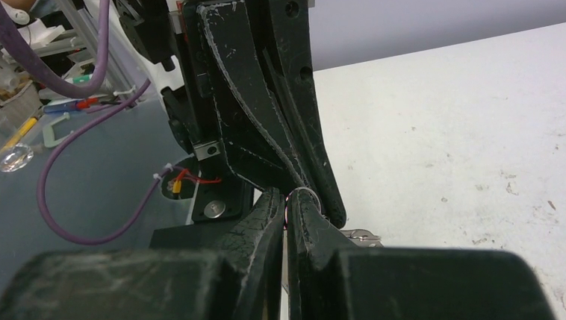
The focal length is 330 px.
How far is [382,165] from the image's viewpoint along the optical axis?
0.44 meters

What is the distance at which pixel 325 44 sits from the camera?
26.44 inches

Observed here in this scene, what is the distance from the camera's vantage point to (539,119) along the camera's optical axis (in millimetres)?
439

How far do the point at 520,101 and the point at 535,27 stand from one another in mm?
297

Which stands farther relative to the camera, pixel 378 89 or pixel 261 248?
pixel 378 89

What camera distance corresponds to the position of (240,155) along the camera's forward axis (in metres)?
0.19

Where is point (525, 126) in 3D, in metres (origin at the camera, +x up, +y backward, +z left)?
(0.047, -0.436, -0.337)

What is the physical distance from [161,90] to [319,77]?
345 millimetres

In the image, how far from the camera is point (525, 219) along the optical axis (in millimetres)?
342

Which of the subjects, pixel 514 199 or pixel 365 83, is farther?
pixel 365 83

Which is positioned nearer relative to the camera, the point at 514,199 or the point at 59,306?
the point at 59,306

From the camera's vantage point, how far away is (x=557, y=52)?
0.54 meters

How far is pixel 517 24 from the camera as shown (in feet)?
2.09

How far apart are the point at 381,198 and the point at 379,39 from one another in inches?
15.80

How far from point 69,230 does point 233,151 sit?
427 mm

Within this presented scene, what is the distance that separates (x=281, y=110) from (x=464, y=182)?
12.92 inches

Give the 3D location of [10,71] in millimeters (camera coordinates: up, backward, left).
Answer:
(623, -2308, 1920)

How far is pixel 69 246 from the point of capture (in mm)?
465

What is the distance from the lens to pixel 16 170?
0.64 m

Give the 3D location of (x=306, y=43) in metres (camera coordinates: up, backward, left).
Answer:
(0.060, -0.165, -0.012)

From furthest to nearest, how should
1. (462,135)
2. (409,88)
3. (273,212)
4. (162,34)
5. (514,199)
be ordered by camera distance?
(409,88) > (462,135) > (514,199) > (162,34) > (273,212)

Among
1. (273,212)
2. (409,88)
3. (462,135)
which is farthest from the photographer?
(409,88)

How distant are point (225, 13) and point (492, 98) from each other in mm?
493
